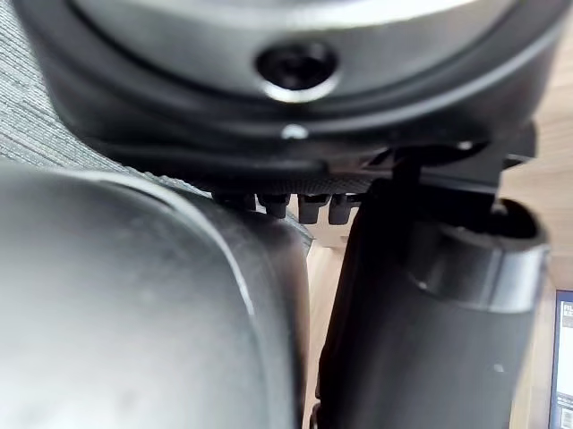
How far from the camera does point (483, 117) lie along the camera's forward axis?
45 mm

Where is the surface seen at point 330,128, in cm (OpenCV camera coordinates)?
(0.6, -1.9, 4.8)

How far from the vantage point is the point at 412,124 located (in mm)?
47

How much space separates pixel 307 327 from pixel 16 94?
0.588 metres

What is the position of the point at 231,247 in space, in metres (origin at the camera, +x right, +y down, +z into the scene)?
(-0.015, 0.003, 0.059)

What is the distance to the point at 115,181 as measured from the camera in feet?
0.172

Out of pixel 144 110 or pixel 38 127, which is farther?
pixel 38 127

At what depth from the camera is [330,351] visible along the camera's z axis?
0.065m

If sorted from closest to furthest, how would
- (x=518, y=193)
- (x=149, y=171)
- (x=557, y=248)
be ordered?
(x=149, y=171) → (x=518, y=193) → (x=557, y=248)

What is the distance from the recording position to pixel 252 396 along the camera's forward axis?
2.03 inches

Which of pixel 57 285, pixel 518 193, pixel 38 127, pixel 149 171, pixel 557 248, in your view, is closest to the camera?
pixel 57 285

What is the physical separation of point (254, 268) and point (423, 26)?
0.052m

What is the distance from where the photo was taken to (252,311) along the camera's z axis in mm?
56

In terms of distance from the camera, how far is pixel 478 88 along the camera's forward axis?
42mm

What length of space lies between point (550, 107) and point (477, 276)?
0.933 feet

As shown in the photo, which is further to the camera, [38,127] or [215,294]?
[38,127]

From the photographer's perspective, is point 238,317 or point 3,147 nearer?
point 238,317

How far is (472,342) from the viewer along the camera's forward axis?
0.043m

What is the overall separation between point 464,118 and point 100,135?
0.230 feet

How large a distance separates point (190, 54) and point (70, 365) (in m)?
0.047

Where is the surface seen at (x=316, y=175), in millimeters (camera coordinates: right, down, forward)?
(4, -13, 64)

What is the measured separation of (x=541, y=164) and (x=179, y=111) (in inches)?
13.70

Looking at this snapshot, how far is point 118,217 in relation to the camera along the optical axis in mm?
47
